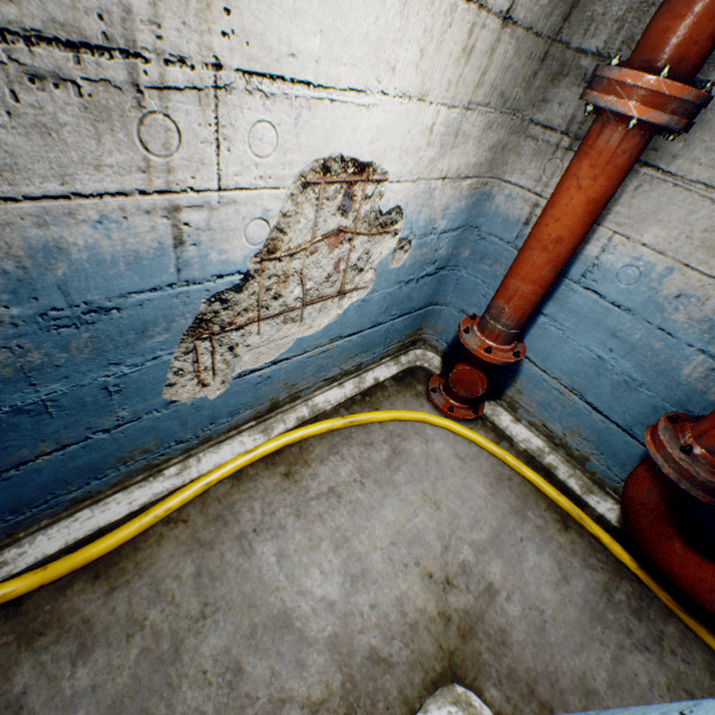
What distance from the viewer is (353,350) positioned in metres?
2.53

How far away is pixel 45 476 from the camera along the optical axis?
1.48 m

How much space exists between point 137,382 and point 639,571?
119 inches

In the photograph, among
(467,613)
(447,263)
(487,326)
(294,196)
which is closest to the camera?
(294,196)

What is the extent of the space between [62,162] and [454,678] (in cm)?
247

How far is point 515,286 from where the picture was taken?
218cm

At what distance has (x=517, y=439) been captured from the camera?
2820 millimetres

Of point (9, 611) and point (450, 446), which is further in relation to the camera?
point (450, 446)

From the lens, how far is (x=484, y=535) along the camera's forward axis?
2232 millimetres

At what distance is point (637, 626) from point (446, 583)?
3.76ft

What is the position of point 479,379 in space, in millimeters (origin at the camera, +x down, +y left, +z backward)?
(158, -885, -2586)

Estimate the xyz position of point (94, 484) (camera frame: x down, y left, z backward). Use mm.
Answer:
(599, 1242, -1688)

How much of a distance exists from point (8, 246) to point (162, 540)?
151cm

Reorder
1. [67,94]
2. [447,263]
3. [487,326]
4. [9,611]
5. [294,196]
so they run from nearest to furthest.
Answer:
[67,94], [294,196], [9,611], [487,326], [447,263]

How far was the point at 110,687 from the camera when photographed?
1418 mm

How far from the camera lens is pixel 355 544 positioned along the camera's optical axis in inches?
79.5

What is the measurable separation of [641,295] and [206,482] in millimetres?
2673

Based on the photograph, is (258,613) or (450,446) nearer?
(258,613)

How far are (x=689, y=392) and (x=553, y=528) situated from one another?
116 centimetres

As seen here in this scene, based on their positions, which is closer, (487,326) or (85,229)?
(85,229)

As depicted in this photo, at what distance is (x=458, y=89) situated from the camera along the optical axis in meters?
1.63

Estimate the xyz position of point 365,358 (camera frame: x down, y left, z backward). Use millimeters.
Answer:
(4, -64, -2736)

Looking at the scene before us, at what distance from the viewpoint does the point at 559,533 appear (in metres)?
2.36
